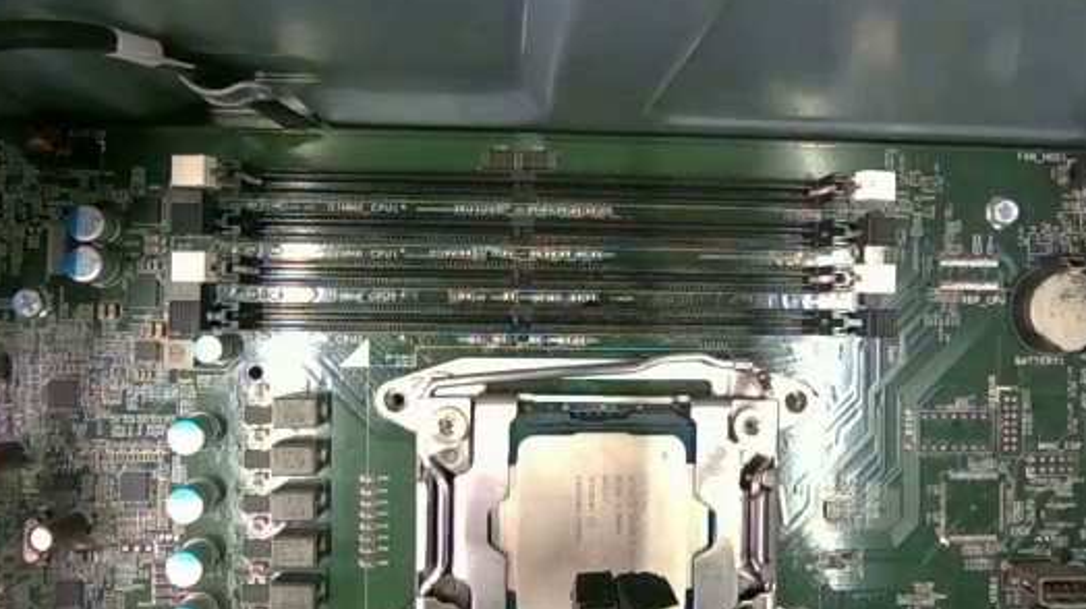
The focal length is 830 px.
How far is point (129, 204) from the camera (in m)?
0.187
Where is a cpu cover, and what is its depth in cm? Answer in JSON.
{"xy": [477, 506], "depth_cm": 18.4}
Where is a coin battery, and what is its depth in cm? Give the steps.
Pixel: (1058, 309)
Endpoints: (1060, 257), (1060, 351)
Apparent size = 351 - 257 = 94 px
True size ≈ 2.2 cm
Depth = focal length * true size / apparent size = 830 * 2.2 / 94 = 19.4 cm
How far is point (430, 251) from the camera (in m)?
0.190
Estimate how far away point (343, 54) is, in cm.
15.4
